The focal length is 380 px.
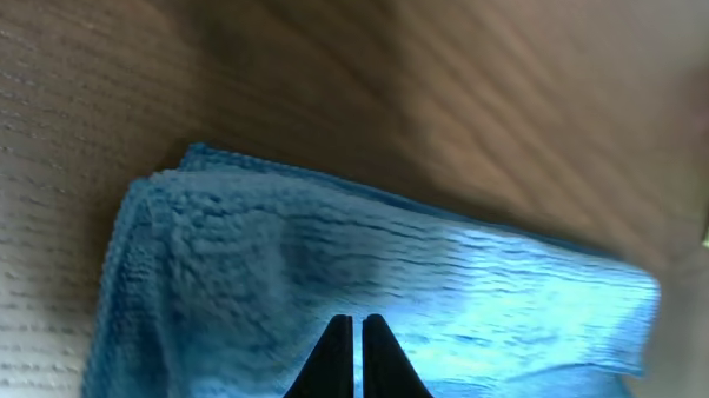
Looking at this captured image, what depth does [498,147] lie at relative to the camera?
18.0 cm

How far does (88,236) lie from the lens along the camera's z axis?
9.5 cm

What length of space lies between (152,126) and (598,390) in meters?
0.279

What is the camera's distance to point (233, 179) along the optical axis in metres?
0.109

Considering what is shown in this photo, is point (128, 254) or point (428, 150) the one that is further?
point (428, 150)

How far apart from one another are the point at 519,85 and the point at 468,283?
9.7cm

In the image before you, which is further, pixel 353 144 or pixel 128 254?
pixel 353 144

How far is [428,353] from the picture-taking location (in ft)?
0.526

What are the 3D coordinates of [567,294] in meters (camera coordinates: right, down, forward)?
(0.114, 0.052, 0.206)

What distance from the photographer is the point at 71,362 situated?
0.096 m

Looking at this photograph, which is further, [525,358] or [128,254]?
[525,358]

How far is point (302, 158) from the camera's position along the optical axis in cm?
12.4

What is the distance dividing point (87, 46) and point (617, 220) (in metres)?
0.303

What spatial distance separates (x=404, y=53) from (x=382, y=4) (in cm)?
1.9

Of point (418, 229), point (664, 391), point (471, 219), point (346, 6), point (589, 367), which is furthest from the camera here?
point (664, 391)

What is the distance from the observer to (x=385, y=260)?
0.466ft

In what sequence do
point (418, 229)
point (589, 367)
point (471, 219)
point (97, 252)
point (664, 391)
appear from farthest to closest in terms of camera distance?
point (664, 391), point (589, 367), point (471, 219), point (418, 229), point (97, 252)

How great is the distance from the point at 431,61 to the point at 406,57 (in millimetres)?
13

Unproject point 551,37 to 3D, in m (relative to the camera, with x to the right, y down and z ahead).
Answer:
(0.100, -0.082, 0.192)

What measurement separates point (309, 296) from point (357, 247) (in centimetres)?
2.3

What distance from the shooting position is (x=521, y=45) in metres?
0.179

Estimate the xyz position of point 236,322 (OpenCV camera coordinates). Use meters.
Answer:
(-0.036, 0.037, 0.115)

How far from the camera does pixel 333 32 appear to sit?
12.5 cm
